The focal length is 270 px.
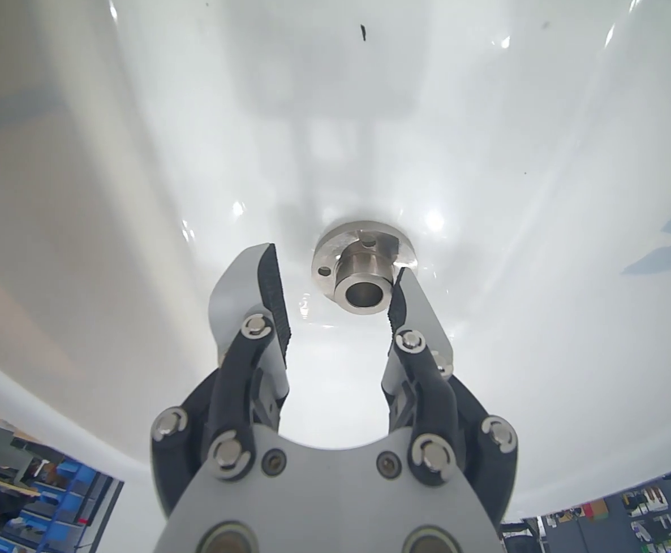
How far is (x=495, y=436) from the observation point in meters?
0.069

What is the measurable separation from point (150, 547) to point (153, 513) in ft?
0.213

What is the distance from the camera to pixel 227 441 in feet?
0.200

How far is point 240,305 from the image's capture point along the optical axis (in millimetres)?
93

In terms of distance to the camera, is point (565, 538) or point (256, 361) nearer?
point (256, 361)

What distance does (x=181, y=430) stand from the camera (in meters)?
0.066

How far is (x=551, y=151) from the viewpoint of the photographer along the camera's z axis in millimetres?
134

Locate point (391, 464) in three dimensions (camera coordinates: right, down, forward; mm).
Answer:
(13, 43, 61)

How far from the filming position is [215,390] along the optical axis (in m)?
0.069

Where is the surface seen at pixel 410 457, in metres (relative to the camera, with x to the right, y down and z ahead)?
(0.017, 0.041, 0.061)

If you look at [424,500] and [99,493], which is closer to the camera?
[424,500]

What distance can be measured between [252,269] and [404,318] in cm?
5.9

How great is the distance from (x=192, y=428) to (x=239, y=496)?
23mm

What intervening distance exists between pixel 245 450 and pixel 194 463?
0.054 feet

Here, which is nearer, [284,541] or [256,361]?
[284,541]

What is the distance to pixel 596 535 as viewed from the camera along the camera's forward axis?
1326mm

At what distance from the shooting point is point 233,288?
0.319ft
